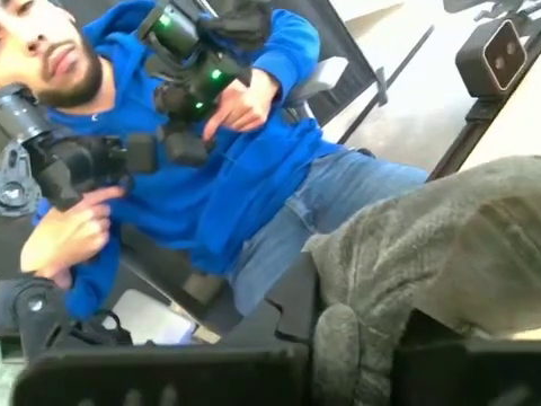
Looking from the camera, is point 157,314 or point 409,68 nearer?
point 157,314

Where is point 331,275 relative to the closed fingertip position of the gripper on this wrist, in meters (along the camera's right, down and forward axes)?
(-0.001, -0.001, -0.021)

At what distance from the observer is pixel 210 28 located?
47.4 centimetres

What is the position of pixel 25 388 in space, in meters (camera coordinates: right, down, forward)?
(-0.024, 0.018, 0.036)

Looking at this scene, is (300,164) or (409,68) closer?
(300,164)

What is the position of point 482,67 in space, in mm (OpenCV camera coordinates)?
(169, -108, 281)

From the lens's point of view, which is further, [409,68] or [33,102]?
[409,68]

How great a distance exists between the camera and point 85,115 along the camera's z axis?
2.229 ft

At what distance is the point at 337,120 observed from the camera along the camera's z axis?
228.6 cm

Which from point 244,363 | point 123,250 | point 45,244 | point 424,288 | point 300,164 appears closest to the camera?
point 244,363

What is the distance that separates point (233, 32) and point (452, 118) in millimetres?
1388

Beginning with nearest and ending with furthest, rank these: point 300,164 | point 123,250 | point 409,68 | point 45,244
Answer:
point 45,244, point 300,164, point 123,250, point 409,68

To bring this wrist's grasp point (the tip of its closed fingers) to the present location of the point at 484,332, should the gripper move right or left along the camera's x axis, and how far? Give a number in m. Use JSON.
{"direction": "right", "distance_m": 0.029}

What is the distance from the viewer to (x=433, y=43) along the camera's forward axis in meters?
2.10

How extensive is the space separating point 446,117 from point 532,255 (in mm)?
1740

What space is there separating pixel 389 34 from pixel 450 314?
292.3 cm

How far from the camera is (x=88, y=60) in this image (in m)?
0.63

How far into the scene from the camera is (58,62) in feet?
1.94

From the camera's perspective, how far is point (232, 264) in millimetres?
739

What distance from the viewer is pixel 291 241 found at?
25.29 inches

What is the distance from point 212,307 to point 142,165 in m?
0.49

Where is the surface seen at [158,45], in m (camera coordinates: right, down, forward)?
(-0.143, -0.202, 0.474)

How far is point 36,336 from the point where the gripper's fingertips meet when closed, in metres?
0.39

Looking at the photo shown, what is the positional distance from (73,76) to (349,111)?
1.86 m

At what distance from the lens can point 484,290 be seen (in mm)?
73

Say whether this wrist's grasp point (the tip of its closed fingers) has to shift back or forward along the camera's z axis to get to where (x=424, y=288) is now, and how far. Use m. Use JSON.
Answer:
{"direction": "back", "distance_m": 0.036}

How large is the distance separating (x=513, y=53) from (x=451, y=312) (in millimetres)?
305
